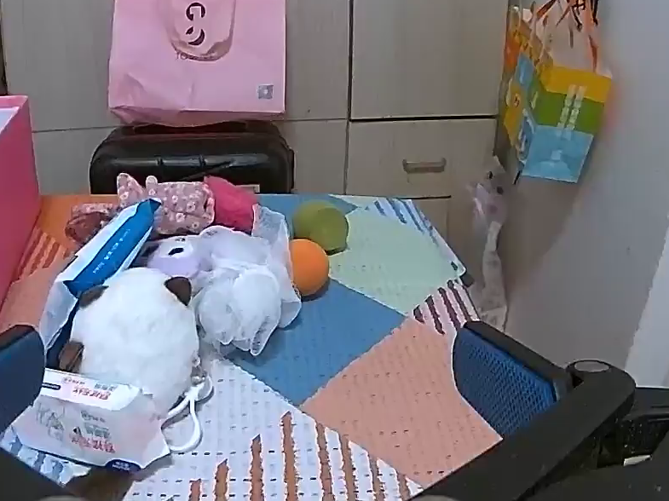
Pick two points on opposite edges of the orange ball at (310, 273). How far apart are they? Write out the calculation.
Physical size ≈ 3.8 cm
Edges: (307, 240), (313, 294)
Size in pixels = √((313 - 307)² + (294 - 240)²) = 54 px
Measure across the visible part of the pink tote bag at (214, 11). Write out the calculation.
Physical size ≈ 31.4 cm
Edges: (113, 11), (285, 11)
Size in pixels = 285 - 113 = 172 px
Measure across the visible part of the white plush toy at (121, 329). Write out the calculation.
Physical size ≈ 6.8 cm
Edges: (75, 316), (198, 352)
Size in pixels = √((198 - 75)² + (352 - 316)²) = 128 px
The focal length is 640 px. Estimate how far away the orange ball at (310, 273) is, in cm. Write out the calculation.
Depth = focal length × physical size / size in pixels = 640 × 3.8 / 54 = 45.0 cm
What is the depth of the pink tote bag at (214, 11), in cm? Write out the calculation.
Depth = focal length × physical size / size in pixels = 640 × 31.4 / 172 = 116.8 cm
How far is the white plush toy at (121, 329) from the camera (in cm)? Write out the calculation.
Depth = focal length × physical size / size in pixels = 640 × 6.8 / 128 = 34.0 cm
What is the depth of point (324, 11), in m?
1.23
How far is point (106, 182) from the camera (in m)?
1.10
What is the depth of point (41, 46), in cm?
120.8
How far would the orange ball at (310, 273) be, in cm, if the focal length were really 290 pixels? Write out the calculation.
Depth = focal length × physical size / size in pixels = 290 × 3.8 / 54 = 20.4 cm
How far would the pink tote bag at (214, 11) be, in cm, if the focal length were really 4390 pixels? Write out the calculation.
Depth = focal length × physical size / size in pixels = 4390 × 31.4 / 172 = 801.4 cm
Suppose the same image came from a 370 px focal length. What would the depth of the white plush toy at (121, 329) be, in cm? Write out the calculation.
Depth = focal length × physical size / size in pixels = 370 × 6.8 / 128 = 19.7 cm
